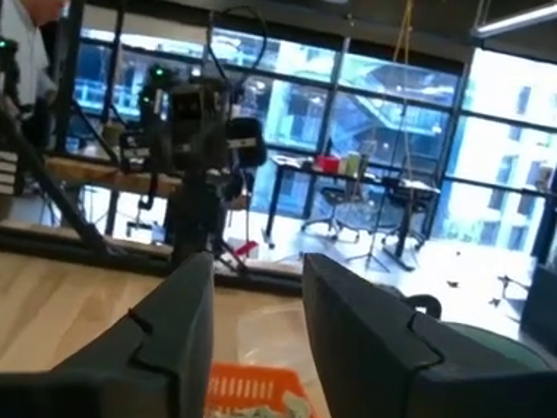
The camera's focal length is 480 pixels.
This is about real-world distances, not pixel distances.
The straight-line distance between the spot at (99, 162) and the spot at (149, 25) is 297cm.
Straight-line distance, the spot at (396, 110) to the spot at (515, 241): 178cm.
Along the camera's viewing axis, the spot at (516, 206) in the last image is 495cm out.
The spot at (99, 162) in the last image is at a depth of 172cm.
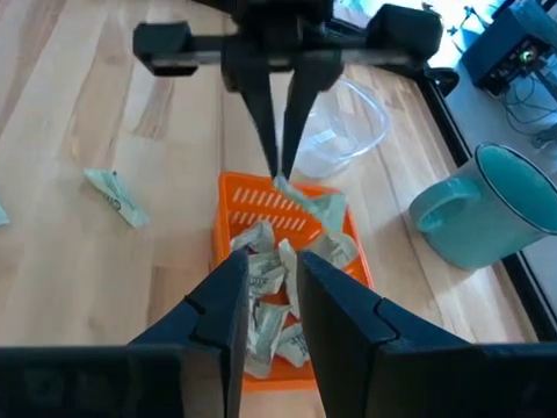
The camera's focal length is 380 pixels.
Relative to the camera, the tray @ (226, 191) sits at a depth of 29cm.
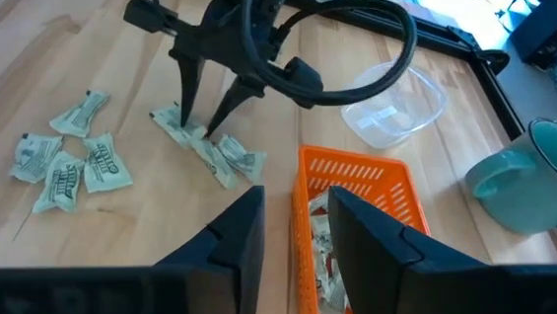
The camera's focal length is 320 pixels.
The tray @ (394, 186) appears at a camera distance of 32cm.
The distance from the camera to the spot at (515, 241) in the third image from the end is 500cm.
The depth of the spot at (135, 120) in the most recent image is 32cm.
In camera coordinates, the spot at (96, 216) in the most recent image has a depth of 25cm.
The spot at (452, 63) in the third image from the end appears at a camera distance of 470cm.
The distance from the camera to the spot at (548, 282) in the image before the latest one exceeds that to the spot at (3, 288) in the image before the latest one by 181cm.
